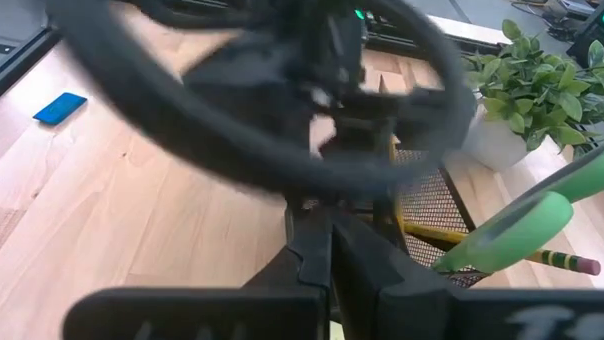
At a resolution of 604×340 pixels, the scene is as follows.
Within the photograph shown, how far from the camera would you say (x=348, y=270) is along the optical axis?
0.08 meters

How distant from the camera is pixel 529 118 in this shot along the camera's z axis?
1.018ft

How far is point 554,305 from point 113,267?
0.27 meters

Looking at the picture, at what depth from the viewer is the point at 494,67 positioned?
33.1 centimetres

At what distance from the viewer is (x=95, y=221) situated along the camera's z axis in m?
0.26

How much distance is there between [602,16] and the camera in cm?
272.4

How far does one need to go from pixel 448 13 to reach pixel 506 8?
86.7cm

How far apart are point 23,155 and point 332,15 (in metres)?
0.30

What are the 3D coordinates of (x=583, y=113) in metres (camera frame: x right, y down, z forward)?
(0.270, -0.054, 0.308)

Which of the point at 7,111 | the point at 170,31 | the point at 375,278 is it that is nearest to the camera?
the point at 375,278

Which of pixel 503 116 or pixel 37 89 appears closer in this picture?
pixel 503 116

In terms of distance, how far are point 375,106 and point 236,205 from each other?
168mm

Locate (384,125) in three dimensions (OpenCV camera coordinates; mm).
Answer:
(46, -25, 181)

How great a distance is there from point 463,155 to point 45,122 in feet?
1.52

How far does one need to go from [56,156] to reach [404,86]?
1.426 feet

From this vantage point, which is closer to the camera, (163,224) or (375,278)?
(375,278)

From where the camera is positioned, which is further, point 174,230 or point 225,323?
point 174,230

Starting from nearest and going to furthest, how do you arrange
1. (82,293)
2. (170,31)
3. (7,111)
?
(82,293), (7,111), (170,31)

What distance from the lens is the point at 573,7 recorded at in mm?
3204

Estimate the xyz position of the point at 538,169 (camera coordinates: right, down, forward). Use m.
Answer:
(0.303, -0.001, 0.412)

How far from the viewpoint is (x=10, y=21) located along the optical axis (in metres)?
1.72

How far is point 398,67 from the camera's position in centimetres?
51.2

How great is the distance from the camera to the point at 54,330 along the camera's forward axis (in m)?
0.21
